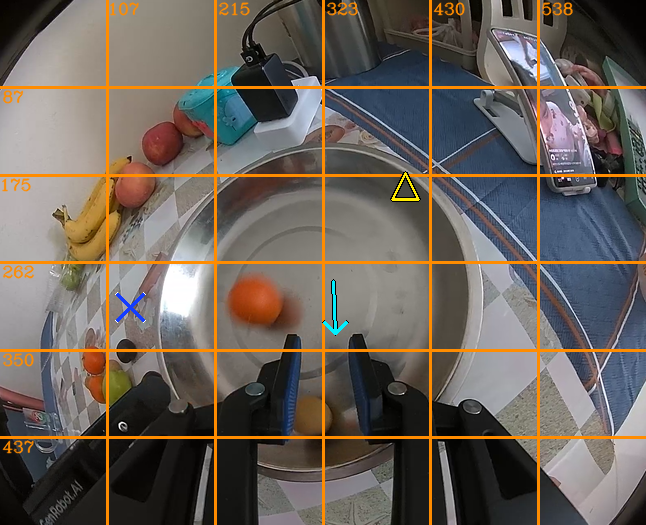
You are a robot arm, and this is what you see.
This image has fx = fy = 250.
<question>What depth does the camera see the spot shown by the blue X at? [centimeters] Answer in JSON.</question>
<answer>{"answer_cm": 23.5}</answer>
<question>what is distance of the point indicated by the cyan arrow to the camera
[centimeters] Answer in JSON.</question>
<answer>{"answer_cm": 15.8}</answer>
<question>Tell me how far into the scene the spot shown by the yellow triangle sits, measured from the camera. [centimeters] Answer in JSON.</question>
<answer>{"answer_cm": 15.5}</answer>
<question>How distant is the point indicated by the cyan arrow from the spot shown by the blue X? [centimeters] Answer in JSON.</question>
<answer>{"answer_cm": 25.4}</answer>
